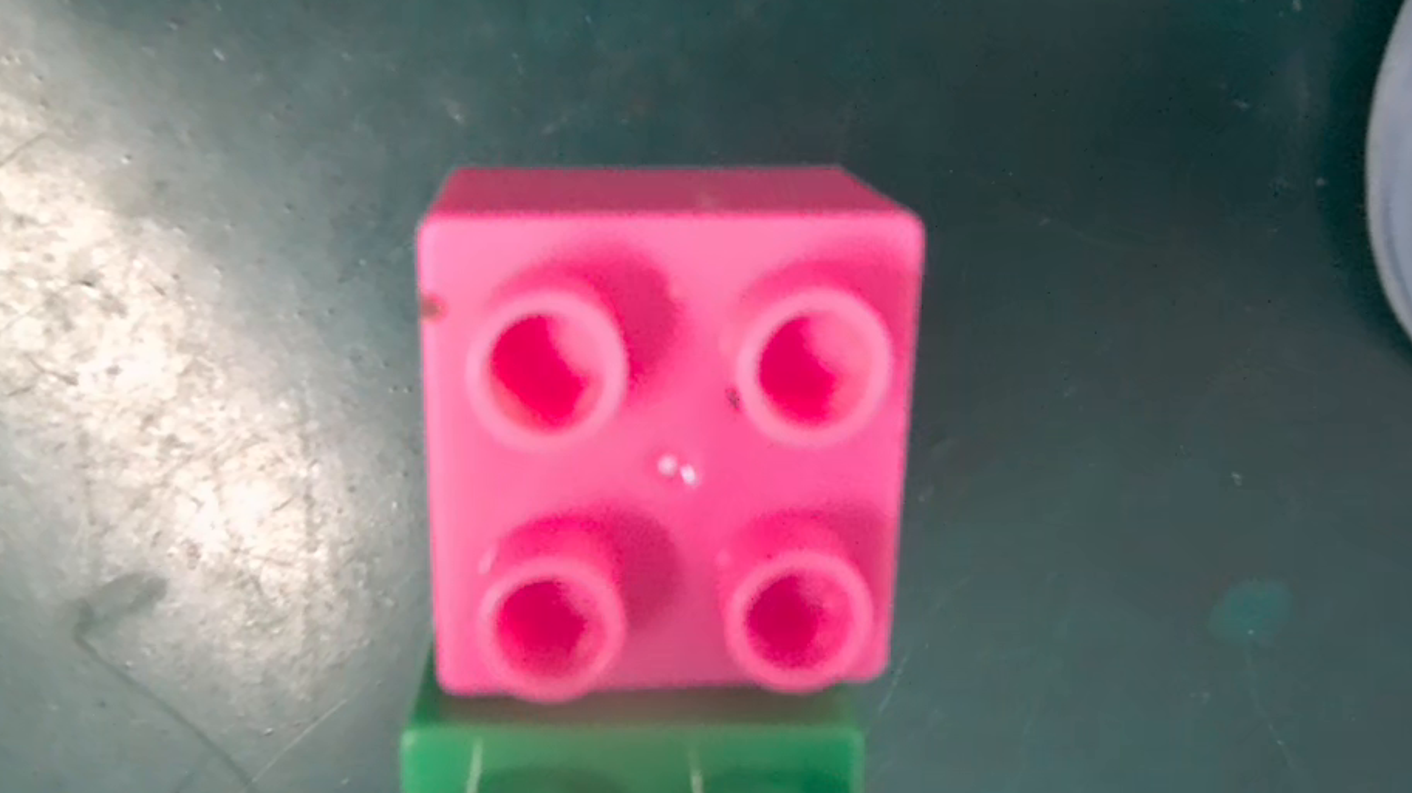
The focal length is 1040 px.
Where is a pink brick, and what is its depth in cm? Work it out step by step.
Position in the image: (662, 319)
Endpoints: (427, 435), (905, 435)
Size in the image = 905 − 427 = 478 px
Physical size ≈ 3.1 cm
Depth = focal length × physical size / size in the image = 1040 × 3.1 / 478 = 6.7 cm
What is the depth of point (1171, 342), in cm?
17.7
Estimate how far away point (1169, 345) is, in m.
0.177
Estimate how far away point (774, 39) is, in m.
0.159
